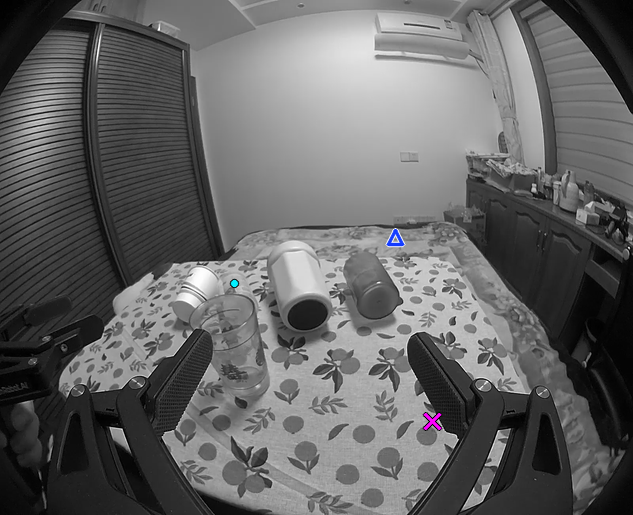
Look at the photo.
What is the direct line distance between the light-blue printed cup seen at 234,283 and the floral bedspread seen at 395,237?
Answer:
44.9 in
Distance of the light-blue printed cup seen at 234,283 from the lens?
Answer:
14.1 in
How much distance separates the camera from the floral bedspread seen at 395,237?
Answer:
51.7 in
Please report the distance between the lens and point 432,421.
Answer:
7.0 in
